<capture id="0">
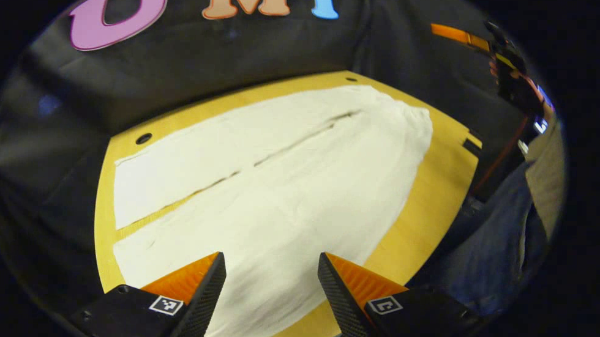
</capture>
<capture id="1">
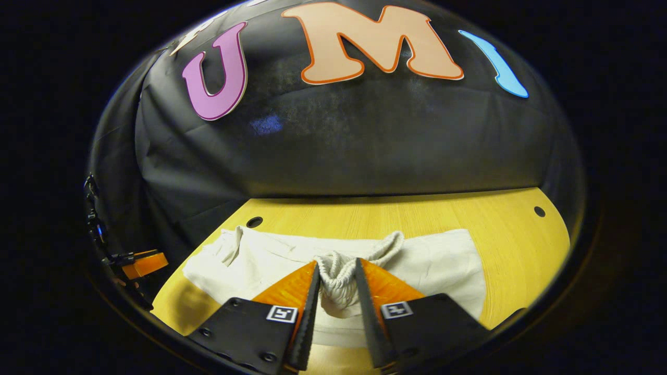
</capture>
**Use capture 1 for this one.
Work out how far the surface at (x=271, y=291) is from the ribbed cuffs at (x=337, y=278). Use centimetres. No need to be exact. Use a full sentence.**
In the real scene, the surface at (x=271, y=291) and the ribbed cuffs at (x=337, y=278) are separated by 5 centimetres, point to point.

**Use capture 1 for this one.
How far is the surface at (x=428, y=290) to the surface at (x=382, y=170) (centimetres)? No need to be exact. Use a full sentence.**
The distance from the surface at (x=428, y=290) to the surface at (x=382, y=170) is 28 centimetres.

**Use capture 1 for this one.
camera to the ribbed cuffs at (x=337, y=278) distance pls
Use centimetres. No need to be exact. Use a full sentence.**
The estimated depth of the ribbed cuffs at (x=337, y=278) from the camera is 11 centimetres.

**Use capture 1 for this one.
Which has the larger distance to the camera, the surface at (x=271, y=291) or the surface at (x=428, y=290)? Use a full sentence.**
When the surface at (x=271, y=291) and the surface at (x=428, y=290) are compared by camera distance, the farther is the surface at (x=428, y=290).

